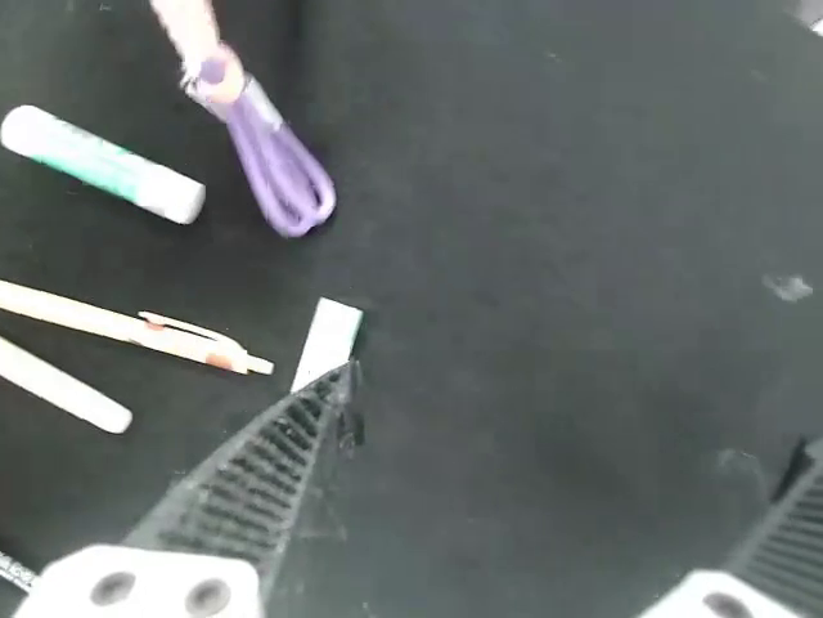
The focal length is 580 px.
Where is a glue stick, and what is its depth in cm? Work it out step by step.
Location: (35, 134)
Opposite edges: (92, 185), (111, 144)
Span in pixels = √((111 - 92)² + (185 - 144)²) = 45 px
True span ≈ 2.1 cm
Distance from the camera = focal length × true span / span in pixels = 580 × 2.1 / 45 = 27.1 cm
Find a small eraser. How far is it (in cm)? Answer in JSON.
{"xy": [336, 325], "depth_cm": 26.9}
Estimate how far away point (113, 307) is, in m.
0.265
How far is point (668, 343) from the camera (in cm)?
30.4
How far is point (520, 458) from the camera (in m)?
0.280
